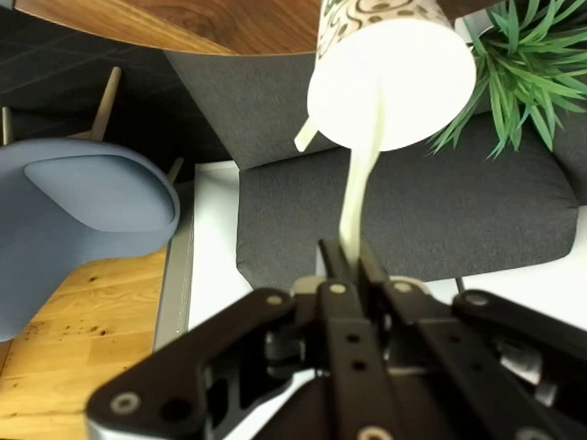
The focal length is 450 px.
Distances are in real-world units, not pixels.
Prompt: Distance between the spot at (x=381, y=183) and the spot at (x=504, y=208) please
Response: 12.4 in.

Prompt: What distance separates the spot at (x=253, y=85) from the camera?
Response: 46.6 in.

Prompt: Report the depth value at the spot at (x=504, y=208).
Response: 46.6 in.

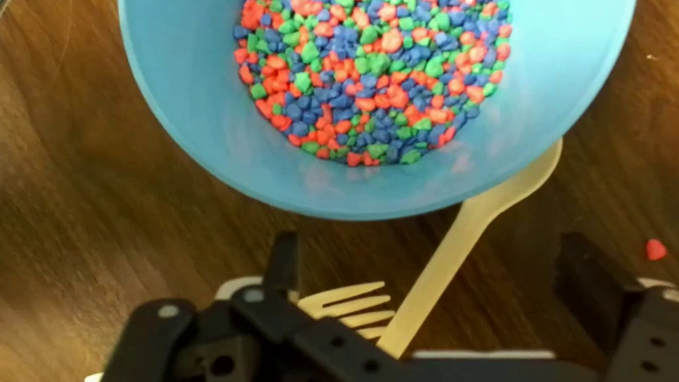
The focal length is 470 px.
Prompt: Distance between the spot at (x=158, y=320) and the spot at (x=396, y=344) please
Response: 4.9 in.

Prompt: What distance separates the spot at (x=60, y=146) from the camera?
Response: 9.5 in.

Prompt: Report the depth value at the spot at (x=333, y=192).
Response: 6.8 in.

